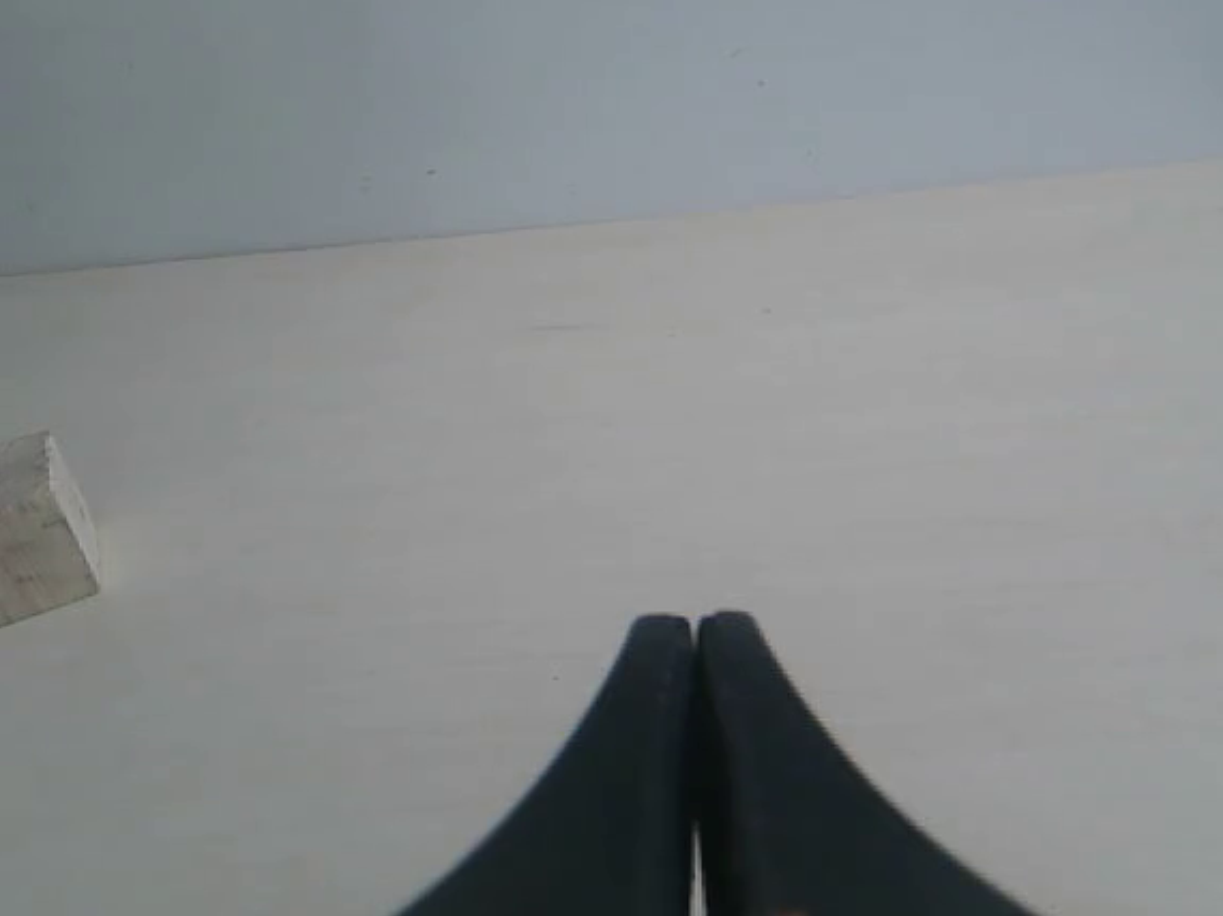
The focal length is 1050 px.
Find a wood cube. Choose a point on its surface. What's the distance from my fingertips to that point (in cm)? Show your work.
Where the fingertips would meet: pixel (694, 693), depth ≈ 12.0 cm
Wood cube: pixel (41, 528), depth ≈ 39.8 cm
Ahead = object depth − fingertip depth = 39.8 − 12.0 = 27.8 cm
Right of the fingertips ≈ -23.9 cm
Down from the fingertips ≈ 1.6 cm
Distance = √(ahead² + right² + down²) = √(27.8² + (-23.9)² + 1.6²) = 36.7 cm
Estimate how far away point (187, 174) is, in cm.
66.9
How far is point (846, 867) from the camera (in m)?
0.070
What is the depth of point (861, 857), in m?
0.071
